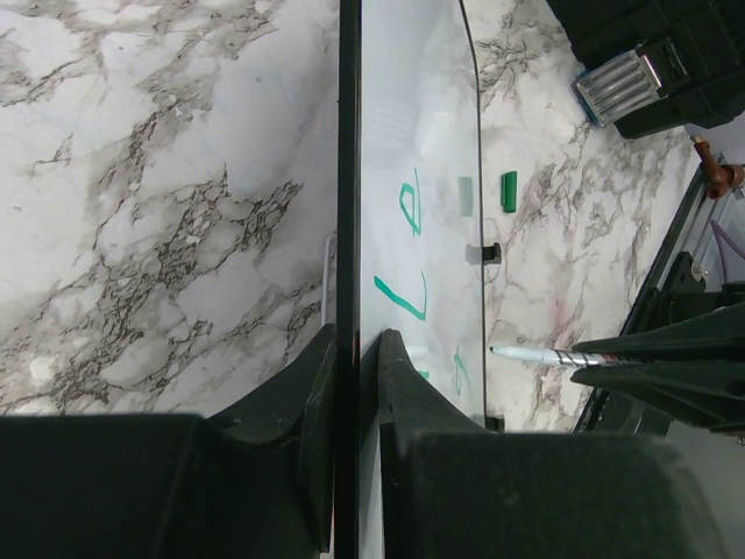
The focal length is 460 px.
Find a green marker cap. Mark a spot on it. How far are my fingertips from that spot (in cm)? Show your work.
Where the fingertips would meet: at (355, 342), depth ≈ 14.9 cm
Green marker cap: at (508, 179), depth ≈ 45.6 cm
Forward = object depth − fingertip depth = 45.6 − 14.9 = 30.7 cm
Right of the fingertips ≈ 13.9 cm
Down from the fingertips ≈ -12.4 cm
Straight-line distance = √(forward² + right² + down²) = √(30.7² + 13.9² + (-12.4)²) = 35.9 cm
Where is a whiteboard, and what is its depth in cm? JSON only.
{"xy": [420, 171], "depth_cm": 20.9}
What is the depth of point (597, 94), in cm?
52.3
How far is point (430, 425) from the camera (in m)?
0.074
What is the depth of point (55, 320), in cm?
25.8
